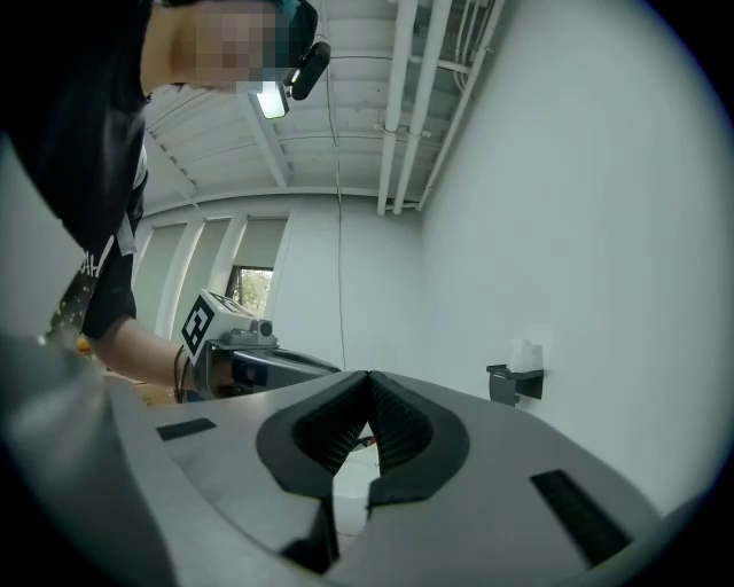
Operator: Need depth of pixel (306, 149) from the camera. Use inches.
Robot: Close to 59.7 inches.
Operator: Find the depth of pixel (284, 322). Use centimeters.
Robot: 158.6 centimeters, roughly.
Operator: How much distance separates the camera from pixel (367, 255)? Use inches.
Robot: Close to 70.4 inches.
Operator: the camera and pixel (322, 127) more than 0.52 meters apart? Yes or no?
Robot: yes
